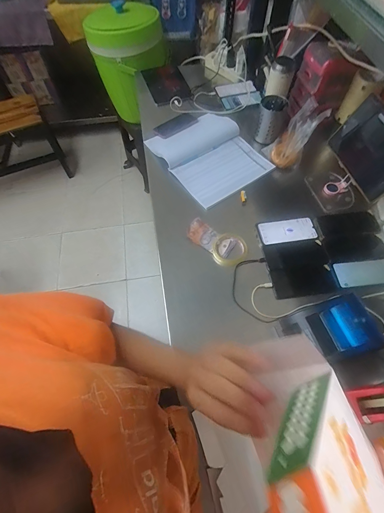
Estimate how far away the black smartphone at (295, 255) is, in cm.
73.4
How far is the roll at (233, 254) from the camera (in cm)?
74.5
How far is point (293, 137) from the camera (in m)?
0.81
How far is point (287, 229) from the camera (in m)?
0.76
